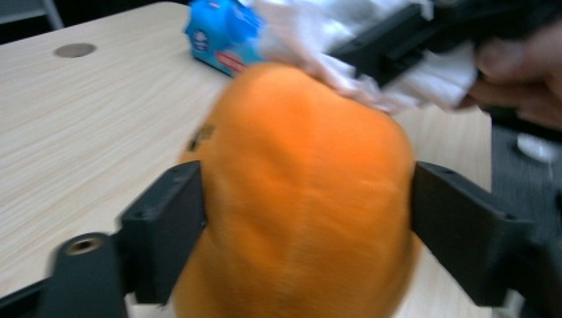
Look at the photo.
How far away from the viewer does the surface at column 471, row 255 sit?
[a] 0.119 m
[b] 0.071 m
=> b
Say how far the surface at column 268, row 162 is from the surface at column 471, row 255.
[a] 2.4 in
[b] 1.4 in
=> a
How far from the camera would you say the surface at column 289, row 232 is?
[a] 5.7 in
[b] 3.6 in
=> b
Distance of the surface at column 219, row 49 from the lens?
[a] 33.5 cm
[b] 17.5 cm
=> a
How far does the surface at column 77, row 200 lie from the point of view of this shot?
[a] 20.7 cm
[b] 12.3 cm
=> a
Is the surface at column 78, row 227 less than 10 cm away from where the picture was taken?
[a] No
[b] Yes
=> a
